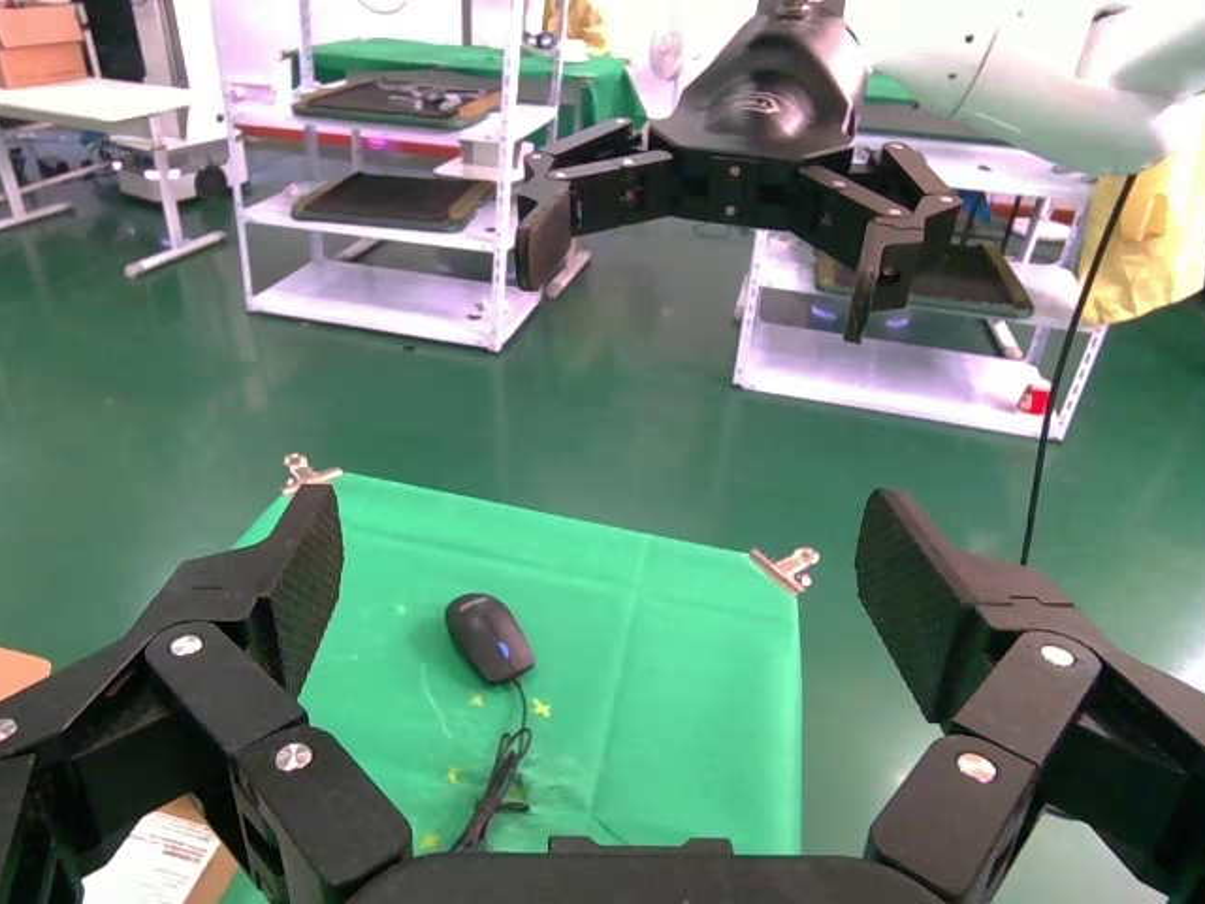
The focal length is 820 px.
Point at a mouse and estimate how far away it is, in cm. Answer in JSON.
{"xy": [484, 629], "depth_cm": 73.3}
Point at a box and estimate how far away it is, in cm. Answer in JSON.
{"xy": [17, 46], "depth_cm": 316.2}
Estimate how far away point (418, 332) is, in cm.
285.5
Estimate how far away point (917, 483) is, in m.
2.262
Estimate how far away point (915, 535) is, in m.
0.138
